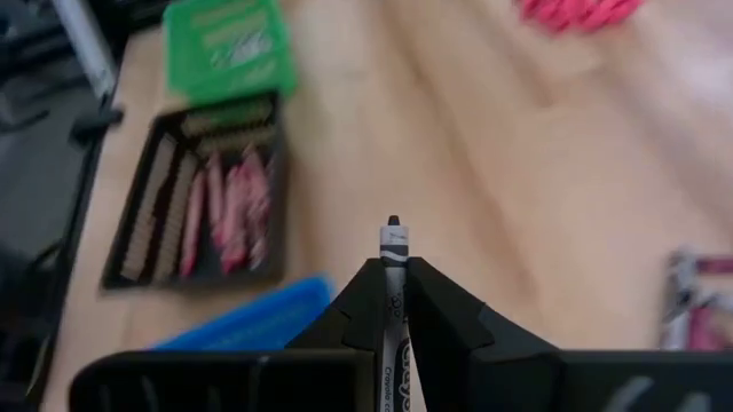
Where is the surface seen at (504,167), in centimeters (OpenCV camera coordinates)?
(10.1, -3.0, 26.9)

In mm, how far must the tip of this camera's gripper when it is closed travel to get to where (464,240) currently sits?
148

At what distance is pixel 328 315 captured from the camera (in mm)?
70

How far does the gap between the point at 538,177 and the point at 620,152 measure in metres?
0.058

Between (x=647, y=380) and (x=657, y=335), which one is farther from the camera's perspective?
(x=657, y=335)

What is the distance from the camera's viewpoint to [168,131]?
0.992 feet

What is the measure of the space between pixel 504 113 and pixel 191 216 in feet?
0.857

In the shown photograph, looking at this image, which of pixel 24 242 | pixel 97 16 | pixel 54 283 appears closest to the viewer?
pixel 54 283

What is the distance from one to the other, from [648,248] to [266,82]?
310 mm

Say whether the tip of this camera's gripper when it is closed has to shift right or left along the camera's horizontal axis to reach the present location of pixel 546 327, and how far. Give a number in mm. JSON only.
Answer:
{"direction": "right", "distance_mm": 92}

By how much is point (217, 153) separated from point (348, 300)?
287 mm

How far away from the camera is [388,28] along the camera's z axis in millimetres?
383

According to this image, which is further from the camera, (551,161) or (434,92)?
(434,92)

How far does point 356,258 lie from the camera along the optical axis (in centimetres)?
25.6

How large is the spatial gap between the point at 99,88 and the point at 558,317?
20.39 inches

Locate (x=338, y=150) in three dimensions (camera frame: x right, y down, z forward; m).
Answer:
(-0.022, -0.049, 0.310)

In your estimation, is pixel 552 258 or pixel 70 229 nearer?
pixel 552 258

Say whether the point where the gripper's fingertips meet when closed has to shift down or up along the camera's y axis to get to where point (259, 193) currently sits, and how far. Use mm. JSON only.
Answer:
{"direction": "up", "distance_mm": 30}

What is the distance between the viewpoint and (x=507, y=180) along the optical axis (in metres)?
0.263

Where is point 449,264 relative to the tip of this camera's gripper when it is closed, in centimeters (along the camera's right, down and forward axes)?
(4.4, 1.8, 13.0)

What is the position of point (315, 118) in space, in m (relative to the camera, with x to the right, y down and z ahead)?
(-0.044, -0.082, 0.336)

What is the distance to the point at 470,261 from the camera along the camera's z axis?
0.238 meters

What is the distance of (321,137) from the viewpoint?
32.2 centimetres

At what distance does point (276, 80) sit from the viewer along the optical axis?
1.100 feet

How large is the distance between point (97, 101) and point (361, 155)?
34.1cm

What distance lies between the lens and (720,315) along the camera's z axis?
19.5 cm

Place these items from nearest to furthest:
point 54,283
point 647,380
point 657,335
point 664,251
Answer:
1. point 647,380
2. point 657,335
3. point 664,251
4. point 54,283
